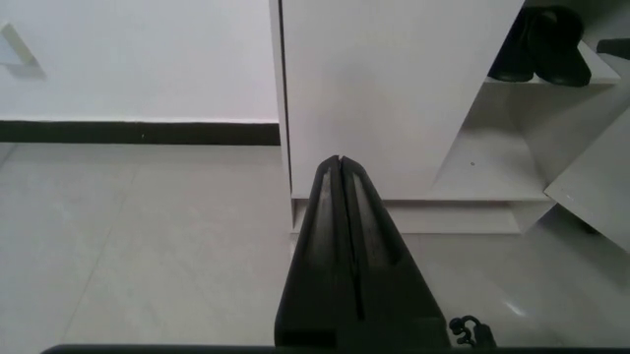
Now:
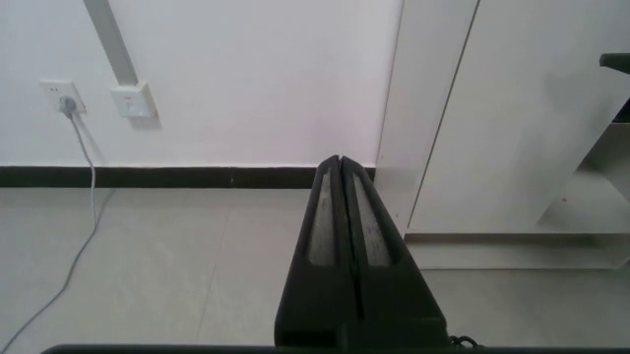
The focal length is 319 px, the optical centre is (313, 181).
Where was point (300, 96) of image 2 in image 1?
[187, 41]
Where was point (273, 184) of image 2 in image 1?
[183, 139]
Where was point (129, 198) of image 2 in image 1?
[33, 152]
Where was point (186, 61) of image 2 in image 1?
out of view
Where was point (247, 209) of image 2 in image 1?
[152, 166]
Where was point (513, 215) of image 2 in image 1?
[402, 181]
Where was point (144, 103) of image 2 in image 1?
[8, 47]
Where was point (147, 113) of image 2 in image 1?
[16, 60]
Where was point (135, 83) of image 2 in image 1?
out of view
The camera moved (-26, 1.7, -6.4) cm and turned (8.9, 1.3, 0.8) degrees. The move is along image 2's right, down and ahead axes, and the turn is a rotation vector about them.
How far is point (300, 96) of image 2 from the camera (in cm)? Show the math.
In image 1: (187, 41)
Lens distortion: small
Without the rotation = (187, 41) rotated by (-8.9, -1.3, -0.8) degrees = (184, 97)
Parallax in x = 184 - 300 = -116 px
Pixels from centre = 184 - 313 = -129 px
Depth = (focal length * move right - pixels from centre * move ahead) / parallax = (319 * (-26) - (-129) * (-6.4)) / (-116) = (-8294 - 825.6) / (-116) = -9119.6 / (-116) = 78.6 cm
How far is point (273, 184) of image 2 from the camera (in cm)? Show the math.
In image 1: (183, 139)
Lens distortion: small
Without the rotation = (183, 139) rotated by (-8.9, -1.3, -0.8) degrees = (175, 191)
Parallax in x = 175 - 273 = -98 px
Pixels from centre = 175 - 313 = -138 px
Depth = (focal length * move right - pixels from centre * move ahead) / parallax = (319 * (-26) - (-138) * (-6.4)) / (-98) = (-8294 - 883.2) / (-98) = -9177.2 / (-98) = 93.6 cm
